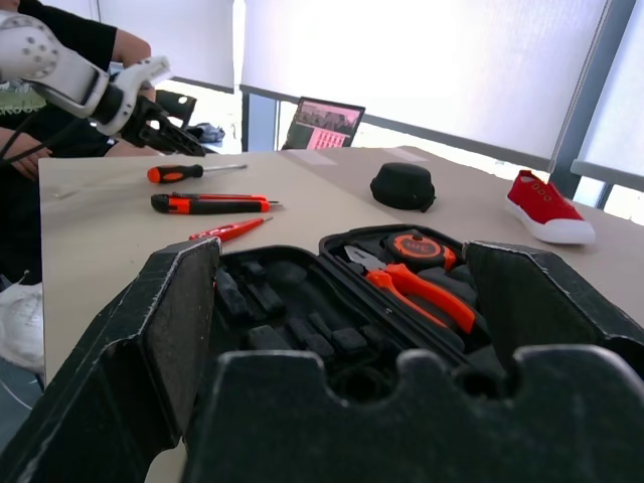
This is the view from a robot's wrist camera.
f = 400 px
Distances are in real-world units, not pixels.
As the crow flies, the spot at pixel 31,369 to the spot at pixel 535,169 is one hundred eleven centimetres.
The spot at pixel 232,168 lies at roughly sixty-four centimetres from the camera.
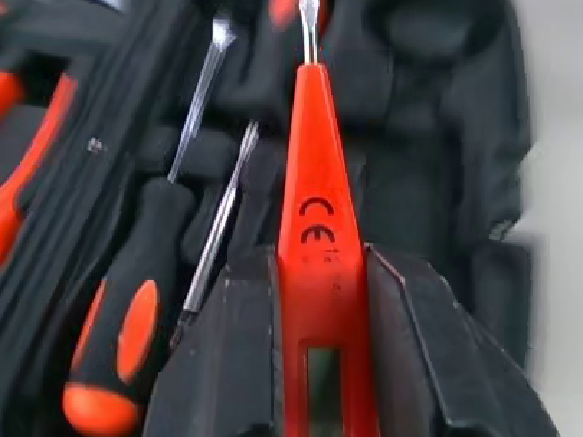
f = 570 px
As the crow flies, the spot at pixel 305,427 to the black tool case at pixel 446,76 is seventeen centimetres.
The spot at pixel 140,97 lies at roughly twenty-one centimetres from the camera.
